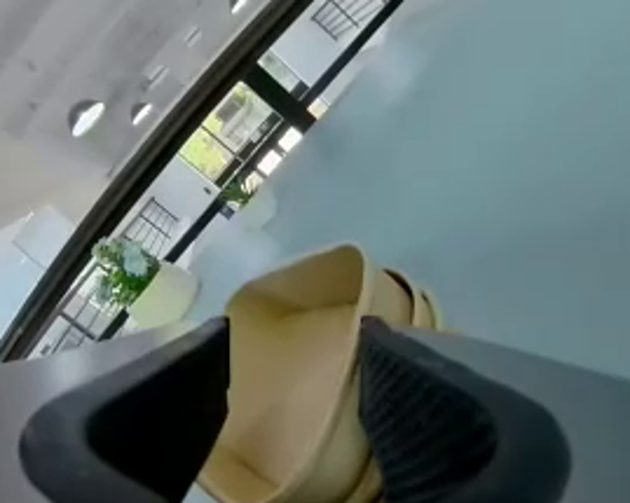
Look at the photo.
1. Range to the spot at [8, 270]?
446.2 cm
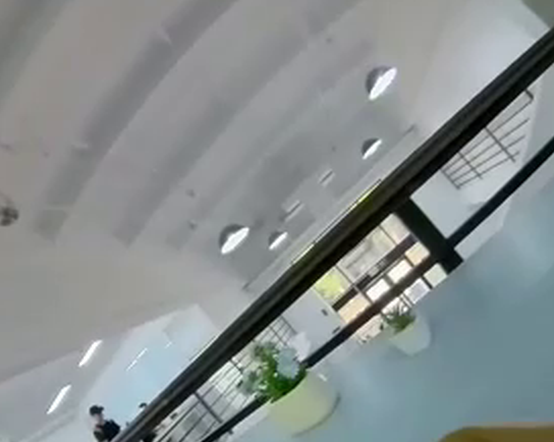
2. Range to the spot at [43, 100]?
245.6 cm
